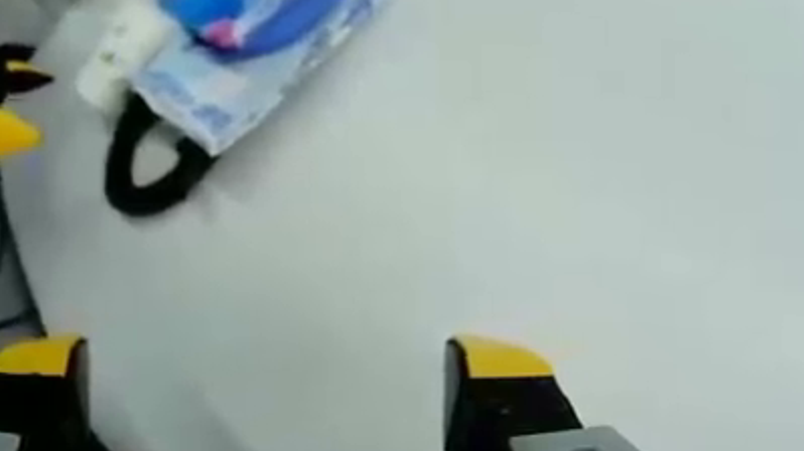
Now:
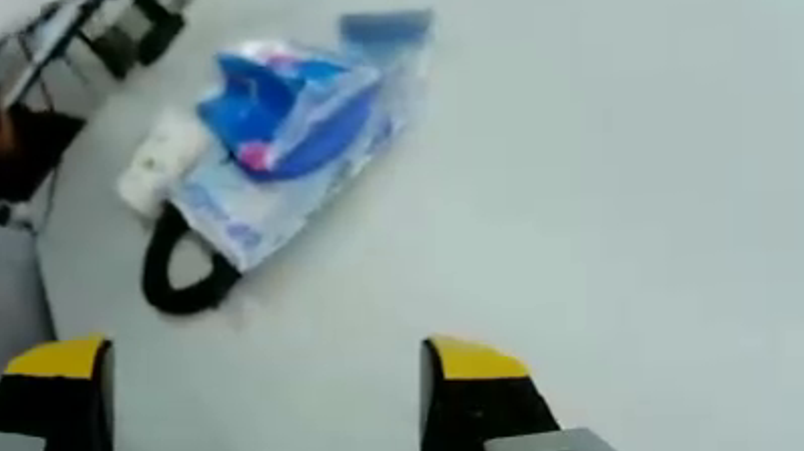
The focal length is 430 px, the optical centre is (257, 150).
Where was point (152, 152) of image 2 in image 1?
[111, 44]
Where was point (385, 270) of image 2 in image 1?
[372, 146]
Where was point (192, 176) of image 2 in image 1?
[154, 63]
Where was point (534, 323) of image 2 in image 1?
[545, 200]
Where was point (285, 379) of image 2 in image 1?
[265, 275]
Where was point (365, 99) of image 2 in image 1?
out of view
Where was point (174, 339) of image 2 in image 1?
[139, 242]
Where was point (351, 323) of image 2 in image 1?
[337, 206]
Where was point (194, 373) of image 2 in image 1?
[164, 278]
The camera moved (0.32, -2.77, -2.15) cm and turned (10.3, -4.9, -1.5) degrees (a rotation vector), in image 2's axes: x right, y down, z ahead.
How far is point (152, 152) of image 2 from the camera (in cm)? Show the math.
Match in image 1: (111, 44)
Lens distortion: too large to triangulate
Depth ≈ 32.6 cm
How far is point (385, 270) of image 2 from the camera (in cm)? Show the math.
Match in image 1: (372, 146)
Lens distortion: too large to triangulate
Depth ≈ 20.8 cm
